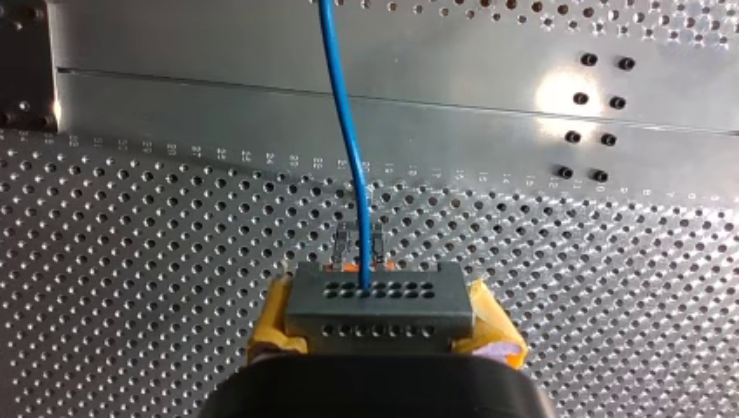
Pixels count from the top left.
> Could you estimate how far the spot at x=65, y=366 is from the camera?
approximately 493 mm
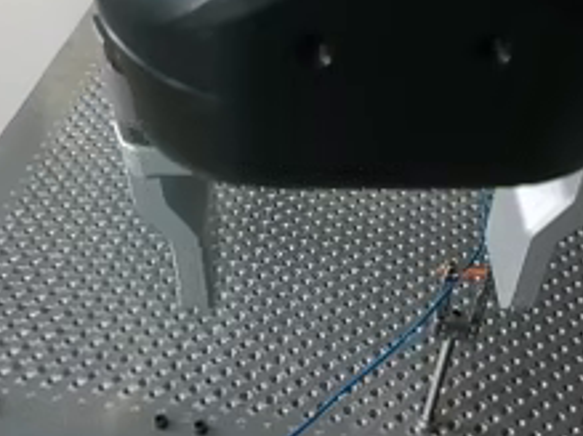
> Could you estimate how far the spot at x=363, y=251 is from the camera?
approximately 745 mm
